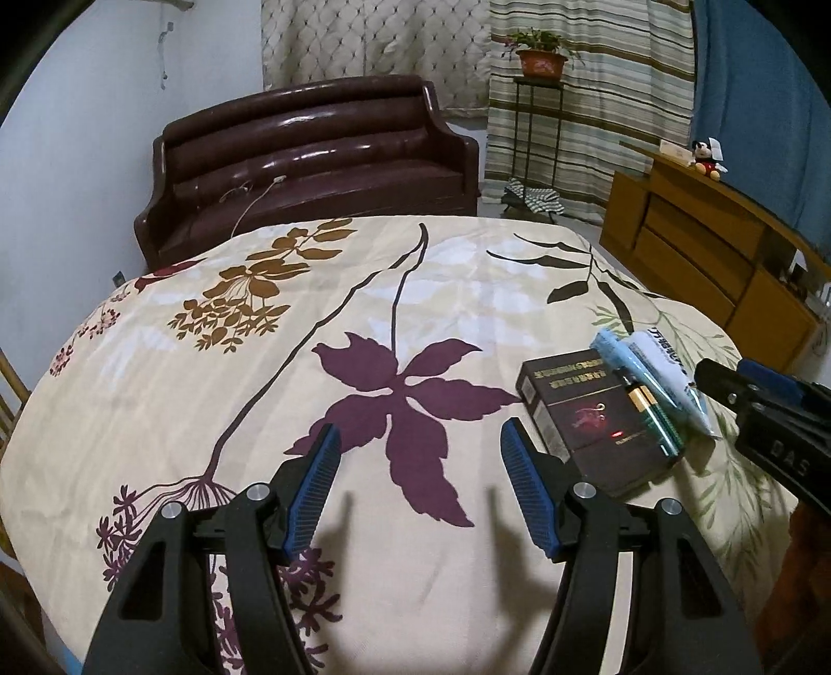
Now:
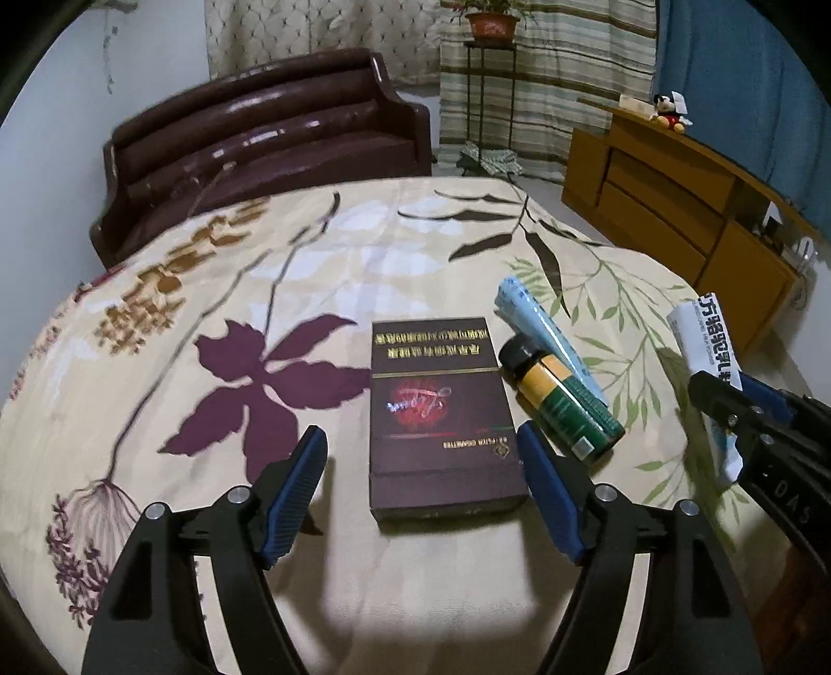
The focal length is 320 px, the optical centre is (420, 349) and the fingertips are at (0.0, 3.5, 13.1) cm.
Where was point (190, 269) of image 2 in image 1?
[285, 277]
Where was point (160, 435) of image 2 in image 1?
[282, 435]
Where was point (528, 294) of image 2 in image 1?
[619, 338]
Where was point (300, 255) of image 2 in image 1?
[411, 281]
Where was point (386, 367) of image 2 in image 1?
[554, 395]
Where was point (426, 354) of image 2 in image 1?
[575, 382]
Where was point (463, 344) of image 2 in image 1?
[595, 371]
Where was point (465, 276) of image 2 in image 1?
[563, 318]
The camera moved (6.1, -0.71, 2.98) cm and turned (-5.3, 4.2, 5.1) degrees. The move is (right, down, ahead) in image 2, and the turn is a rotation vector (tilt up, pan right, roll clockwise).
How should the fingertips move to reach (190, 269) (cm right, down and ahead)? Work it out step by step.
Match in image 1: (285, 277)
Lens distortion: too large to triangulate
Estimated depth ≈ 24.0 cm
Right of the camera ≈ -22.0 cm
Down from the camera ≈ -7.6 cm
Offset = (right, down, depth) − fingertips = (-22.0, -7.6, 24.0) − (0.0, 3.5, 13.1) = (-22.0, -11.1, 10.9) cm
Between the fingers? no
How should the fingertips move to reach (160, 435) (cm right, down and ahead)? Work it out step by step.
Match in image 1: (282, 435)
Lens distortion: too large to triangulate
Estimated depth ≈ 13.0 cm
Right of the camera ≈ -14.6 cm
Down from the camera ≈ 4.8 cm
Offset = (right, down, depth) − fingertips = (-14.6, 4.8, 13.0) − (0.0, 3.5, 13.1) = (-14.6, 1.3, -0.1) cm
Between the fingers? no
